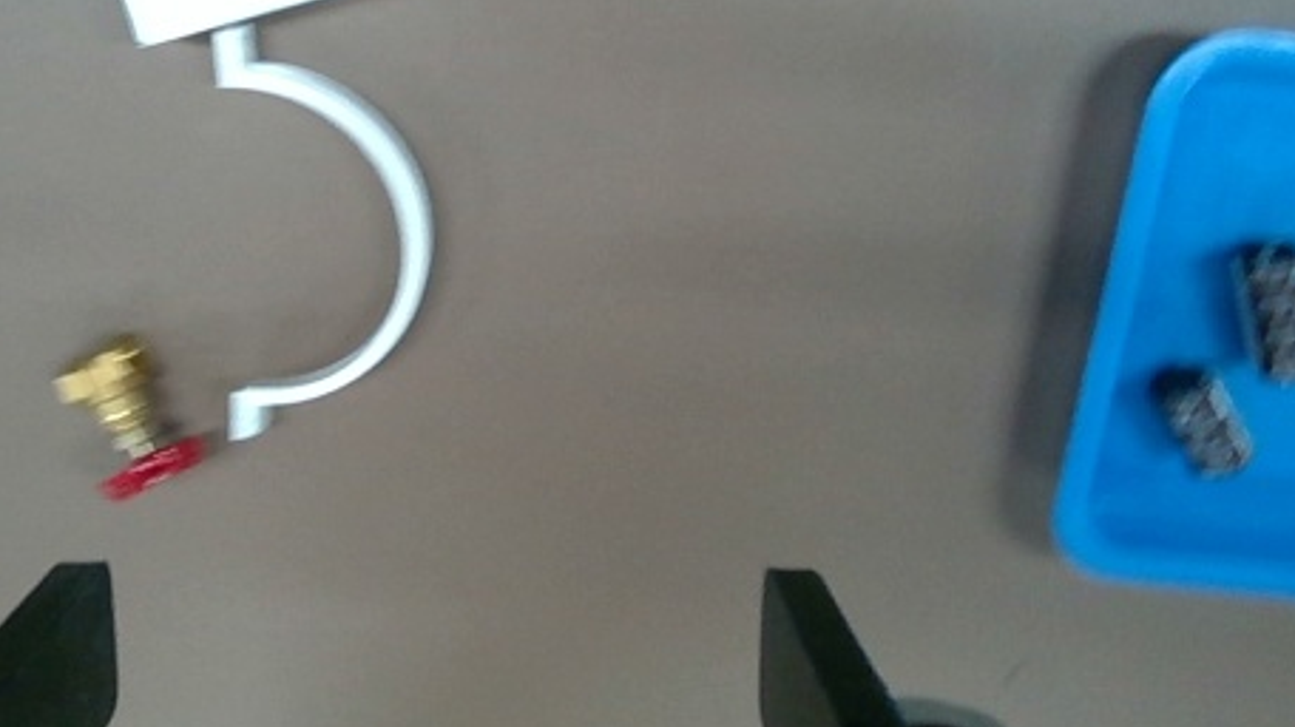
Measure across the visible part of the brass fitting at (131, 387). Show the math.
Real size ≈ 3.6 cm
Edge pixels: (100, 418), (155, 364)
Apparent size = sqrt((155 - 100)^2 + (418 - 364)^2) = 77 px
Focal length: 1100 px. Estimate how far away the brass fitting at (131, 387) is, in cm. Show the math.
Distance from the camera = focal length * real size / apparent size = 1100 * 3.6 / 77 = 51.4 cm
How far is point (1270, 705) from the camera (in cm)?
57.6
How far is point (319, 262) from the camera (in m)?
0.536
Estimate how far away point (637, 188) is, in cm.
52.1
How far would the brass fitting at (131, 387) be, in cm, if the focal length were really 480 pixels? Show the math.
Distance from the camera = focal length * real size / apparent size = 480 * 3.6 / 77 = 22.4 cm
